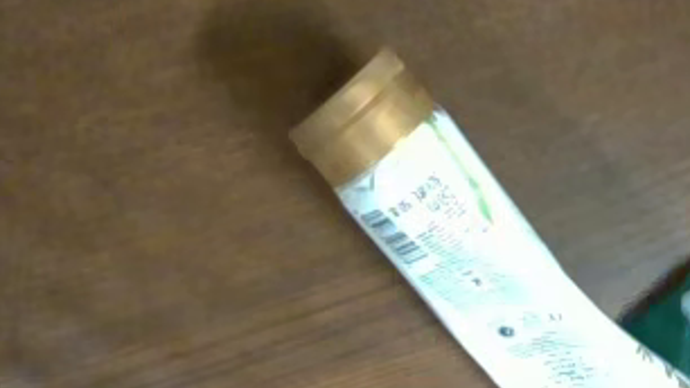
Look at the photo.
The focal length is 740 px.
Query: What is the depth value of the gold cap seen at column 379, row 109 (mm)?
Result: 239
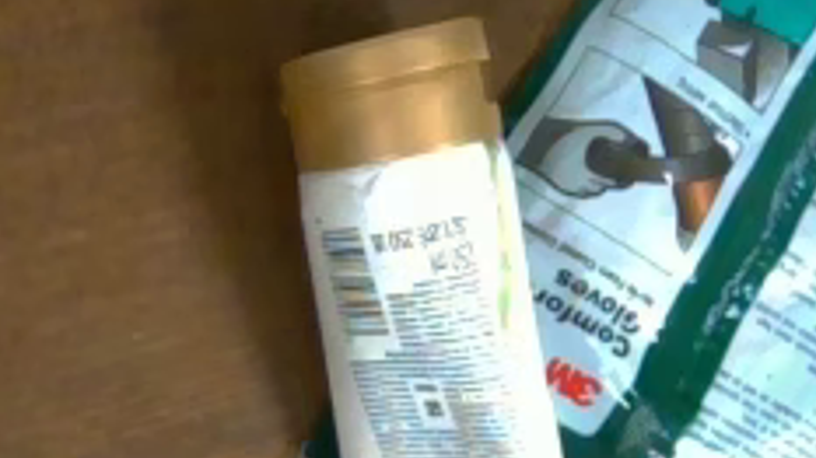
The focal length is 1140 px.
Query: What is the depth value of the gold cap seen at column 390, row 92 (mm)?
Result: 240
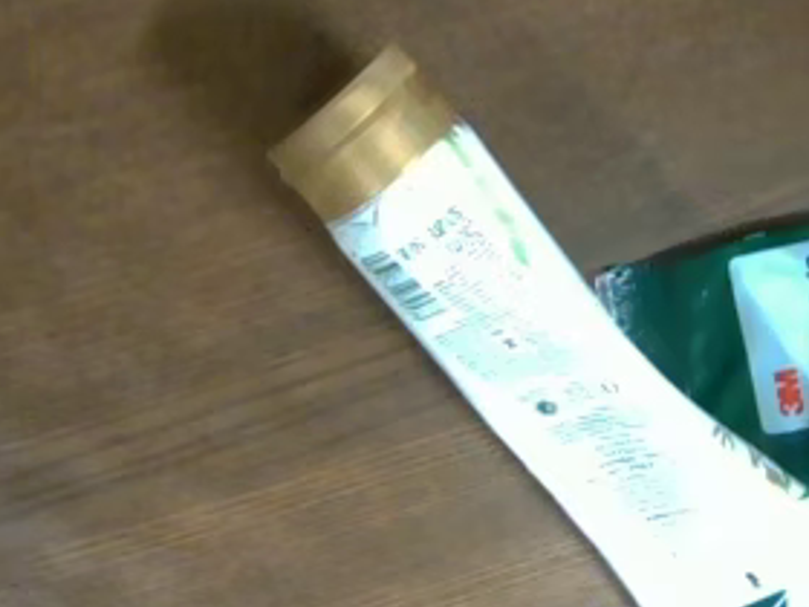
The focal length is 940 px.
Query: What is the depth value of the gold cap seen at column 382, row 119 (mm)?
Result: 238
